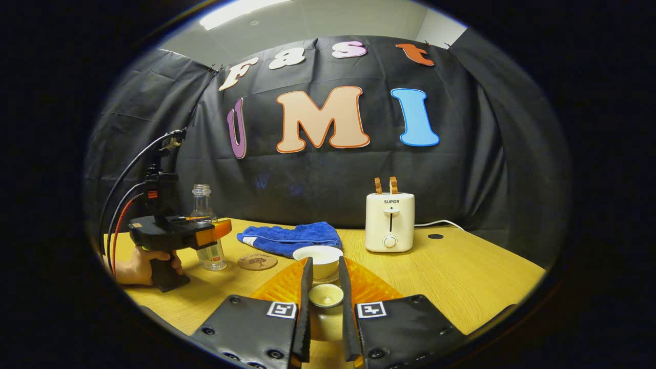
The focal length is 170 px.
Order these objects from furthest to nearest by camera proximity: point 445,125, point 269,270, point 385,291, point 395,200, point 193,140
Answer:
1. point 193,140
2. point 445,125
3. point 395,200
4. point 269,270
5. point 385,291

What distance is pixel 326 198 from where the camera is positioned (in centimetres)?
65.3

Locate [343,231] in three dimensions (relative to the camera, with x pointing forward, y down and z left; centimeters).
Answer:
(62.1, 19.3, -6.0)

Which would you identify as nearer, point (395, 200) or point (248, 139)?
point (395, 200)

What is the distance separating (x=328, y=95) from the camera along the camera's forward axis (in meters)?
0.608

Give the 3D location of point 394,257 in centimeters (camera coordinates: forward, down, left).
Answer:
(34.6, 19.0, -16.4)

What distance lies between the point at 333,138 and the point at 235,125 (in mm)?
521

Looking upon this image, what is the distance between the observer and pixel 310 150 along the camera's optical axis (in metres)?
0.641

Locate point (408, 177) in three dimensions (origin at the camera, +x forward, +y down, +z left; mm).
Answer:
(559, -51, -302)

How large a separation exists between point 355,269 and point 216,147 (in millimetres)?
979

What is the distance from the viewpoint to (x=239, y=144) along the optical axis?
2.272ft

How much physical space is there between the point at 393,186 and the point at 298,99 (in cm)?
59.0

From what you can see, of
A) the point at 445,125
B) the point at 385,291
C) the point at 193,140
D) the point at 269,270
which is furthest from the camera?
the point at 193,140

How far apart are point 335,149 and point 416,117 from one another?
0.373 metres

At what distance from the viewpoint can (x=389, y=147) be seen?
1.871 feet

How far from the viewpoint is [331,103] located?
60.4 centimetres

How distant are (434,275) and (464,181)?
478 mm

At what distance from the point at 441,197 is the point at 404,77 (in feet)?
2.065

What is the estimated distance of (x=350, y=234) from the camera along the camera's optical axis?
57.5 centimetres

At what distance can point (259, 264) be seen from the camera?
311 millimetres

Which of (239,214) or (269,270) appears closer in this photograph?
(269,270)

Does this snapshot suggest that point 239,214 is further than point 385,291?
Yes

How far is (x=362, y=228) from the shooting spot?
25.49 inches
